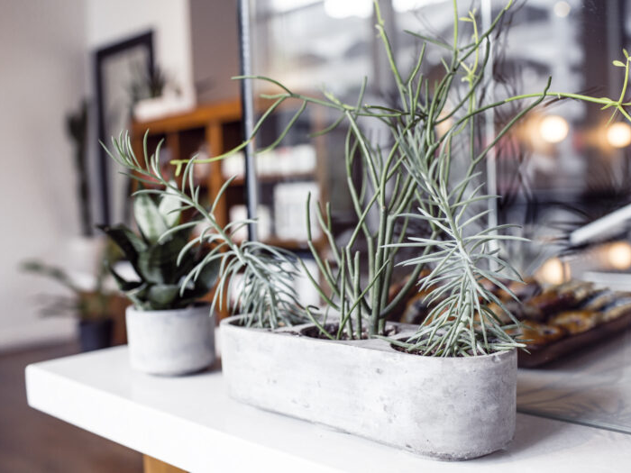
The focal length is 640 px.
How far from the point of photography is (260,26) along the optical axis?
1199 mm

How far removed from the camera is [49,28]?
4.88 meters

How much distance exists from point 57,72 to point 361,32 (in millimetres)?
4148

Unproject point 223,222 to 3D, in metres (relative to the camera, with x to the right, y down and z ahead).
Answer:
(-0.57, -0.08, 3.94)

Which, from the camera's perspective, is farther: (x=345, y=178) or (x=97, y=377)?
(x=345, y=178)

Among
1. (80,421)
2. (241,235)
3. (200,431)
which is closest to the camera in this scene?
(200,431)

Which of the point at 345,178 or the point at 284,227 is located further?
the point at 284,227

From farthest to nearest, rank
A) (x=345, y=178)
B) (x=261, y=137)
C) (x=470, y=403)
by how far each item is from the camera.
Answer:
(x=261, y=137) > (x=345, y=178) > (x=470, y=403)

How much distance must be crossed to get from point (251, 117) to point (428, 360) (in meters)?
0.68

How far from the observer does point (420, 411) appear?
523 mm

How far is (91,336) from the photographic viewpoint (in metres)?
3.97

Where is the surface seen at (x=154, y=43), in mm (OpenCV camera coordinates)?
(-1163, -1394, 4596)

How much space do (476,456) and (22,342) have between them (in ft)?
15.9

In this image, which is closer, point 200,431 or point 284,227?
point 200,431

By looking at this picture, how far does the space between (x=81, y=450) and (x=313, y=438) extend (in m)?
2.32

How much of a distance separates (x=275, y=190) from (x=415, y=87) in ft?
2.13

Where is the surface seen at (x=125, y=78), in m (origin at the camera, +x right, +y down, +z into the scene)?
(-1.45, -1.21, 4.86)

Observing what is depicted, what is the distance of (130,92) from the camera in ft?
15.5

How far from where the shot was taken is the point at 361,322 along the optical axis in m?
0.64

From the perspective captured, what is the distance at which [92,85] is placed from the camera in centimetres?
510

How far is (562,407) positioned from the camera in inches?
26.3

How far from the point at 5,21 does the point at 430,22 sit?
4649mm

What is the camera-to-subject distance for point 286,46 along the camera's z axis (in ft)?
7.11
